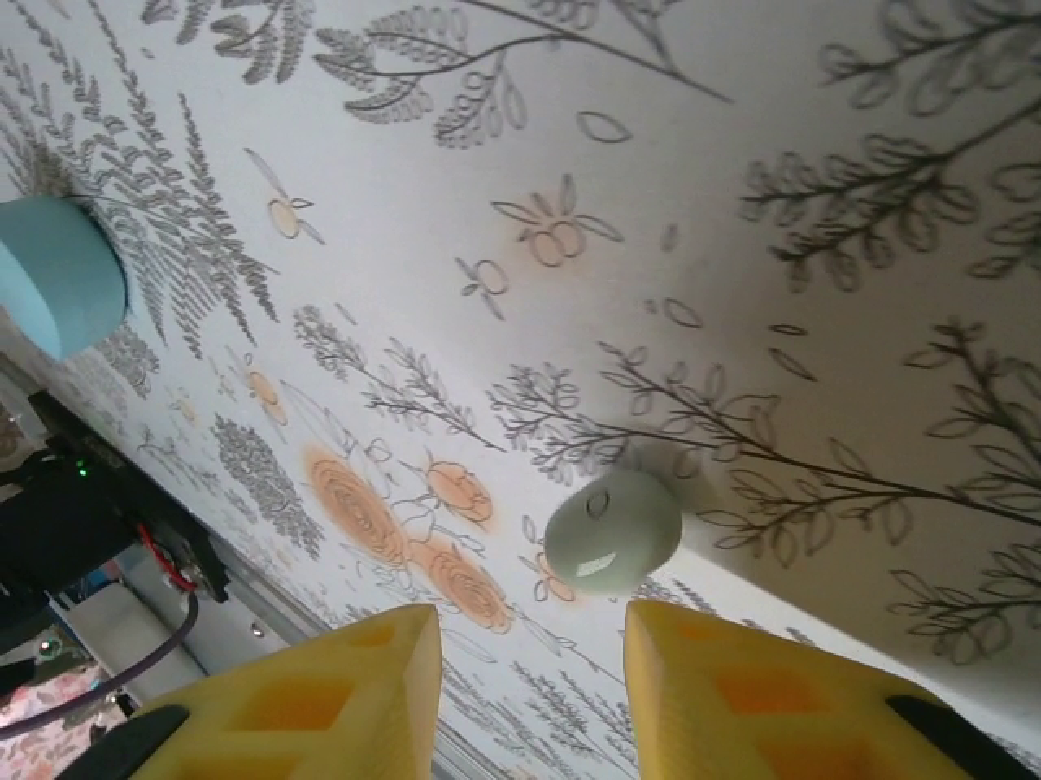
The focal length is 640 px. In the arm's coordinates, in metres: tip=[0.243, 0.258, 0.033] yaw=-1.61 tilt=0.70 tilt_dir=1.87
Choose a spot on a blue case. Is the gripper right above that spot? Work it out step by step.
Blue case: at (57, 273)
Spot straight below the gripper: (564, 594)
Offset right in the image ≈ -0.172 m
Offset up in the image ≈ 0.004 m
Image right, in the arm's axes = (cos(yaw), sin(yaw)) = (cos(-1.61), sin(-1.61)) = (-0.039, -0.999)
Image up, in the arm's axes = (-sin(yaw), cos(yaw)) = (0.999, -0.039)
Move = offset right × image right + offset up × image up = -0.172 × (-0.039, -0.999) + 0.004 × (0.999, -0.039) = (0.011, 0.172) m
New position = tip + move = (0.243, 0.258) + (0.011, 0.172) = (0.254, 0.430) m
Length of the move = √(0.011² + 0.172²) = 0.172 m
Lined up (within 0.02 m)? 0.172 ≥ 0.02, so no
